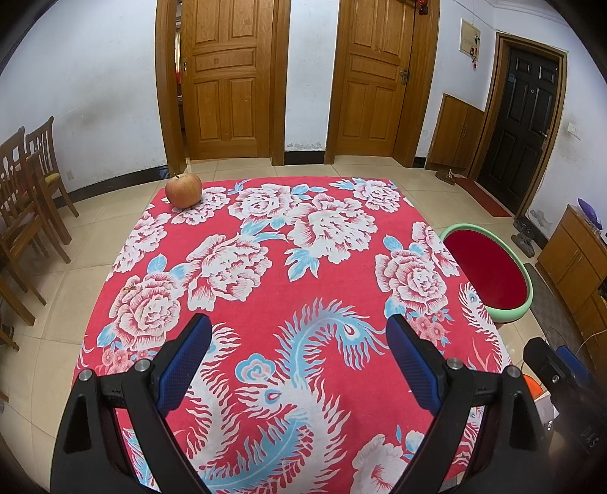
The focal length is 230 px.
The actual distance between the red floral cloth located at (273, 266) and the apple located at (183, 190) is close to 21.8 centimeters.
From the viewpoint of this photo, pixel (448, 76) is 142.4 centimeters away.
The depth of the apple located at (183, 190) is 36.0 centimeters.
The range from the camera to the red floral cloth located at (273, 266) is 30.1 centimeters.
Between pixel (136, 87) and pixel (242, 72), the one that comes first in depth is pixel (136, 87).
